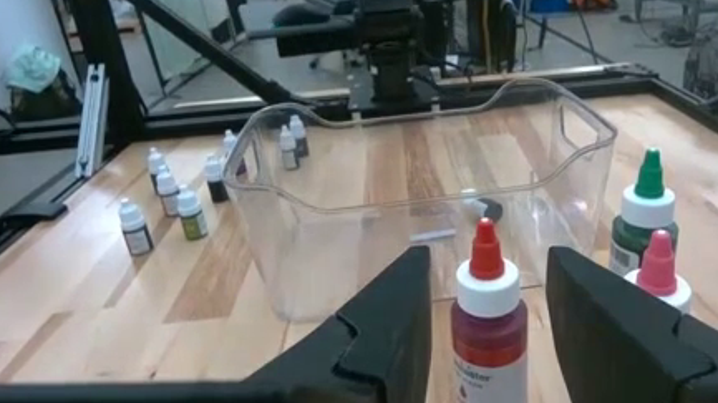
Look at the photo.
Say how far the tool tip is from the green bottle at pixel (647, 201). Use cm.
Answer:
Distance is 20.4 centimetres.
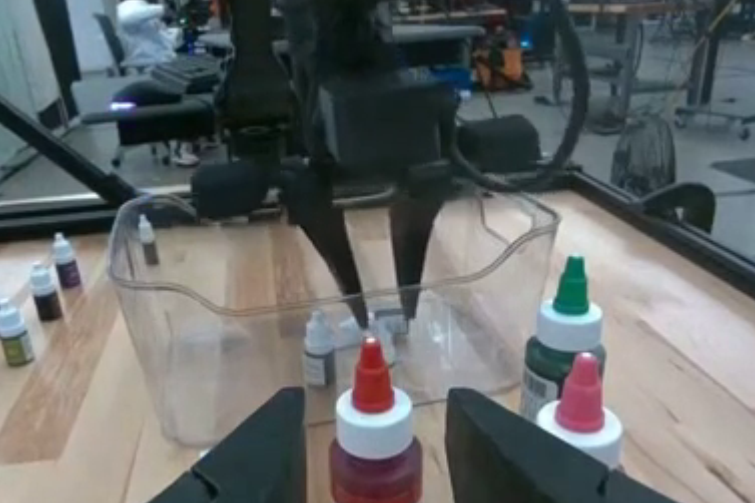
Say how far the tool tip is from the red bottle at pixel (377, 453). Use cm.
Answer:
Distance is 11.9 centimetres.
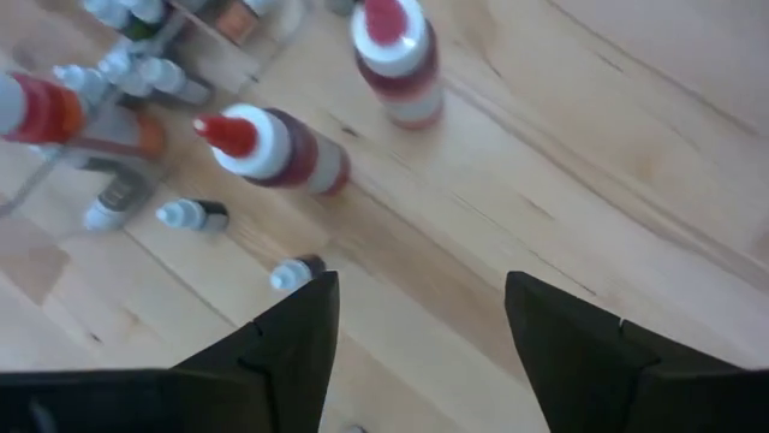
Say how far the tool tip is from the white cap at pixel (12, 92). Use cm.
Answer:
Distance is 20.6 centimetres.
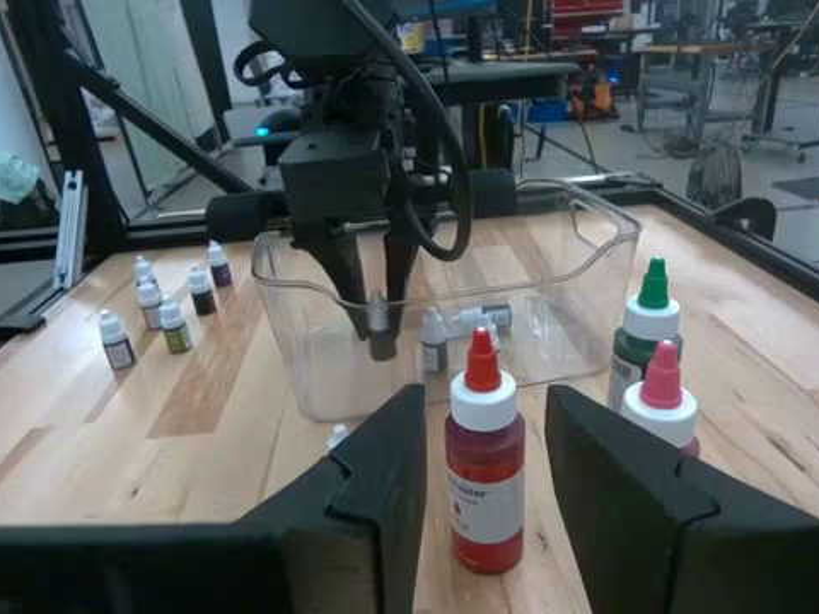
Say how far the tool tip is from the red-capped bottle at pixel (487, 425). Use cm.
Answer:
Distance is 11.5 centimetres.
